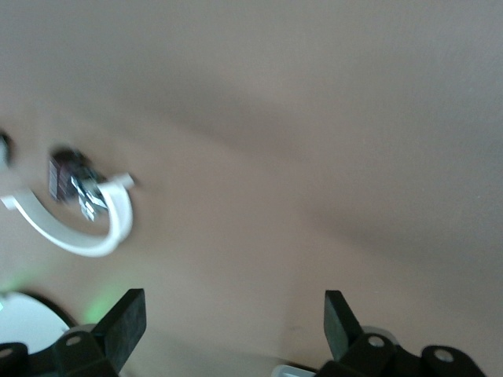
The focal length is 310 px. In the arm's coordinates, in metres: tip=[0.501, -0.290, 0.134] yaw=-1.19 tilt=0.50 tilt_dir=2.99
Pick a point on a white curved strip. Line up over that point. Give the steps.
White curved strip: pixel (86, 245)
Spot straight below the gripper: (282, 186)
Error right in the image: about -0.254 m
Error up in the image: about -0.115 m
Image right, in the arm's axes = (cos(yaw), sin(yaw)) = (cos(-1.19), sin(-1.19)) = (0.372, -0.928)
Image up, in the arm's axes = (-sin(yaw), cos(yaw)) = (0.928, 0.372)
Move = error right * image right + error up * image up = -0.254 * (0.372, -0.928) + (-0.115) * (0.928, 0.372) = (-0.201, 0.193) m
New position = tip + move = (0.501, -0.290) + (-0.201, 0.193) = (0.300, -0.097) m
Length of the move = sqrt((-0.201)^2 + 0.193^2) = 0.279 m
Lined up to begin with (within 0.02 m)? 0.279 >= 0.02, so no
